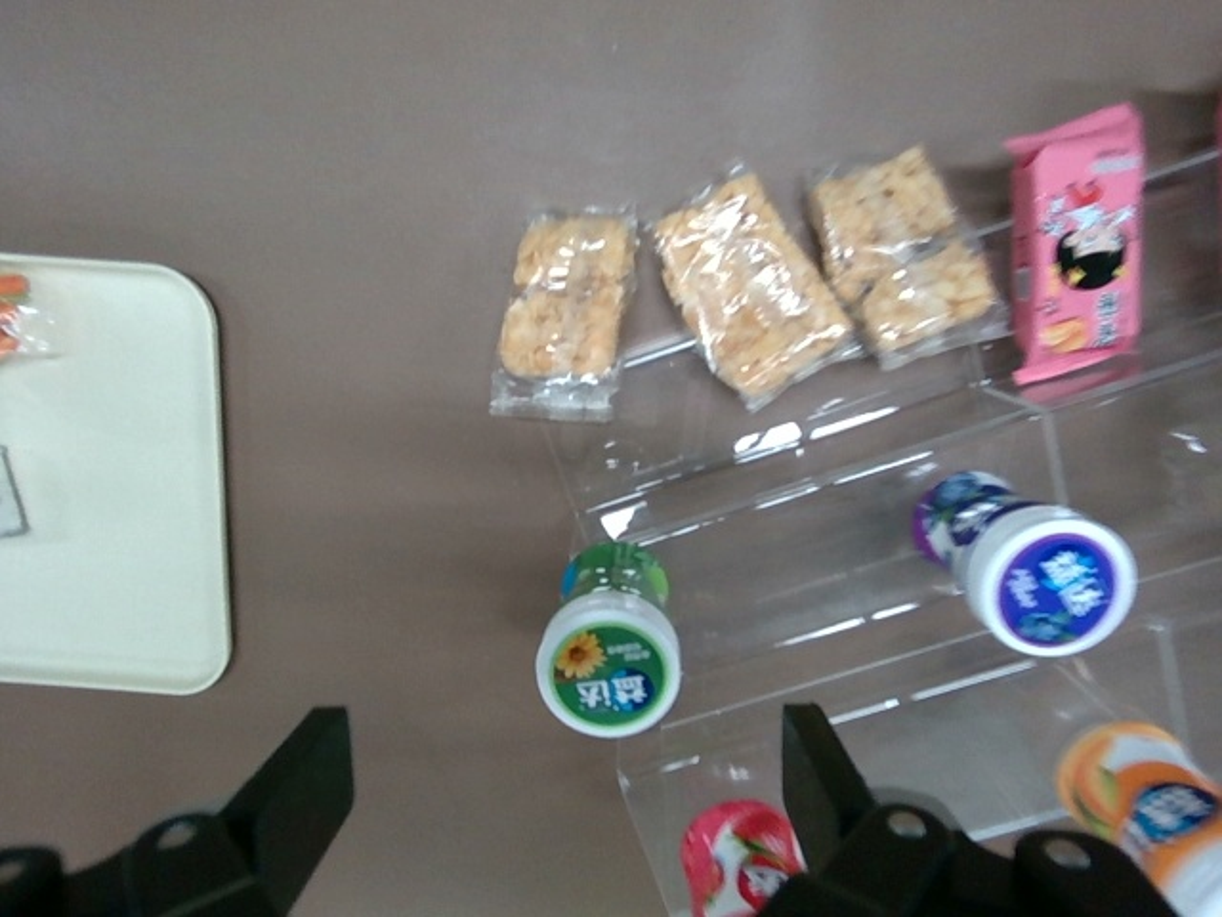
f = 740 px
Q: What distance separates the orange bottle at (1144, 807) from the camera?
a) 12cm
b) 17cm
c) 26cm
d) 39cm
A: c)
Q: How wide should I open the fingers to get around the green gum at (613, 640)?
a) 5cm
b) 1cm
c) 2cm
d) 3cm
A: a)
